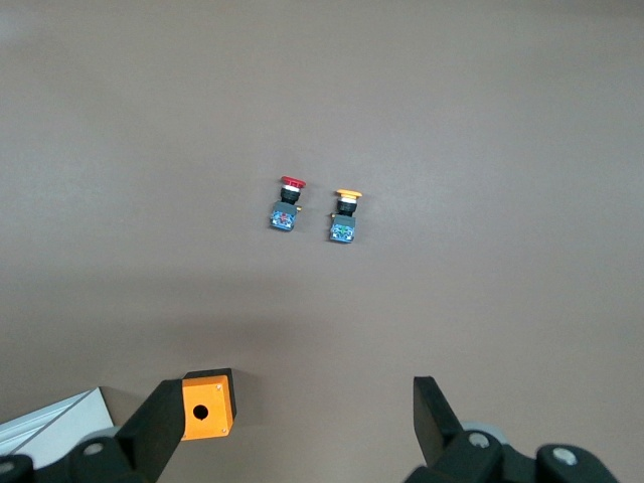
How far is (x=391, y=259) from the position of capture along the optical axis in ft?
2.017

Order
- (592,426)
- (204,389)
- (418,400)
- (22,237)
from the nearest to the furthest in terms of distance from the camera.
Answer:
(418,400)
(204,389)
(22,237)
(592,426)

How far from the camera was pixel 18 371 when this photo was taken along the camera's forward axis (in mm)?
613

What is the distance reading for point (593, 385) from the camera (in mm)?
635

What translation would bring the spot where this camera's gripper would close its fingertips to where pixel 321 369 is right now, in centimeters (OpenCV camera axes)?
(0.6, 14.4, 46.1)

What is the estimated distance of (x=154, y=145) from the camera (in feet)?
1.954

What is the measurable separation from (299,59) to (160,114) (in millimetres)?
228

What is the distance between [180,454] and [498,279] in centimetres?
58.7

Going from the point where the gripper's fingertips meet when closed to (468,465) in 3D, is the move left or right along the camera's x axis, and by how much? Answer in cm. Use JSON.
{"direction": "right", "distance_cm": 4.6}

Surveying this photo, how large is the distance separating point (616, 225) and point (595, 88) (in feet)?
0.723

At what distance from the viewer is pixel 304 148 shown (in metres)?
0.601

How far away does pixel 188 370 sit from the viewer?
2.033ft

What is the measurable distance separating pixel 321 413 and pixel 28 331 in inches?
19.00

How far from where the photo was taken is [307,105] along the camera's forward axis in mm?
596

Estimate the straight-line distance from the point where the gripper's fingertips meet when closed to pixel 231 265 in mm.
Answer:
467

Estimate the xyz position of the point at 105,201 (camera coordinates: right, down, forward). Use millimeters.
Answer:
(-340, -64, 599)

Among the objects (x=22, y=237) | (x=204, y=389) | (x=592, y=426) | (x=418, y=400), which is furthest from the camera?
(x=592, y=426)

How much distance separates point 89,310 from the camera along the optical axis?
0.610 meters

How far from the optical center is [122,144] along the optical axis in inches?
23.40

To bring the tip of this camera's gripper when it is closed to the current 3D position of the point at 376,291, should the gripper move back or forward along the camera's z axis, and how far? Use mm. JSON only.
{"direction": "forward", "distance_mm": 454}

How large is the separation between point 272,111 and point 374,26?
0.203m

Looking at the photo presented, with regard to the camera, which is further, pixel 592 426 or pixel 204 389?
pixel 592 426

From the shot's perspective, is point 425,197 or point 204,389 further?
point 425,197

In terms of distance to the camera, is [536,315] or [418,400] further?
[536,315]

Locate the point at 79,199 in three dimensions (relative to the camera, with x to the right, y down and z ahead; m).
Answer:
(-0.379, -0.067, 0.598)

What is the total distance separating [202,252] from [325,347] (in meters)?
0.246

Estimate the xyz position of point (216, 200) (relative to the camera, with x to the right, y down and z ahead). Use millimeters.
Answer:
(-167, -66, 603)
